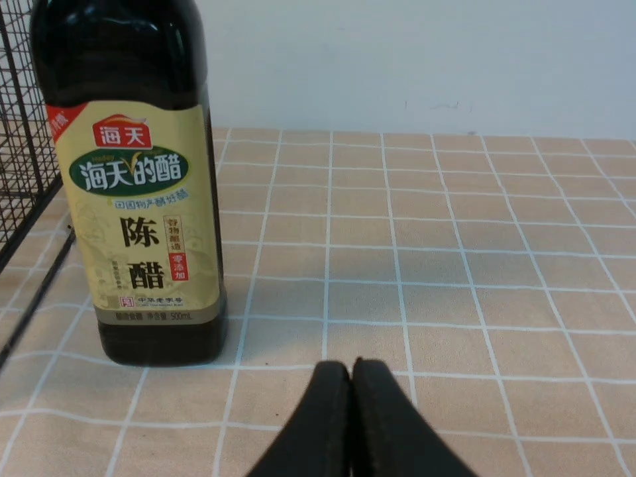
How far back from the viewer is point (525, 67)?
55.4 cm

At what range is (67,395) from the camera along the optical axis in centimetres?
31.4

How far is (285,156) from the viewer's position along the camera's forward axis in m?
0.55

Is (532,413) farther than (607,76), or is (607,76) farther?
(607,76)

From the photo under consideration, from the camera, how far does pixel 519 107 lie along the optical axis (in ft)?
1.90

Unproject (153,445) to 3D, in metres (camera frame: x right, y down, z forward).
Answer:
(-0.079, 0.100, 0.290)

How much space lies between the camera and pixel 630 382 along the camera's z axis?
13.06 inches

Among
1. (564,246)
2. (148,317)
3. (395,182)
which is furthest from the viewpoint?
(395,182)

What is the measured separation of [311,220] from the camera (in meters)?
0.46

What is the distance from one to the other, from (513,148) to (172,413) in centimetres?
41.3

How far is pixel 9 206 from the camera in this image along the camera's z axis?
447mm

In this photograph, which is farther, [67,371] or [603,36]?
[603,36]

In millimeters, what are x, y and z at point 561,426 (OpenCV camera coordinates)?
(125, 97, 306)

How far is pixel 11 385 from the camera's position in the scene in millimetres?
319

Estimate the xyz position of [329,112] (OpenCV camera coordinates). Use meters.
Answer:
(0.011, -0.122, 0.585)

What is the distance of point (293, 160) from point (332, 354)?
241 mm

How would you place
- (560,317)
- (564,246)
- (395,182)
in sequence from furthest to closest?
(395,182)
(564,246)
(560,317)

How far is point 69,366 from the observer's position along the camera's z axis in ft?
1.09

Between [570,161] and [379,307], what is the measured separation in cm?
28.6

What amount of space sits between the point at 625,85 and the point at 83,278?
50.0 cm

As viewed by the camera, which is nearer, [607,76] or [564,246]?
[564,246]

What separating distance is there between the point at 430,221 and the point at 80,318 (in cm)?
25.6

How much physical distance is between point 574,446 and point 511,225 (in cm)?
20.2
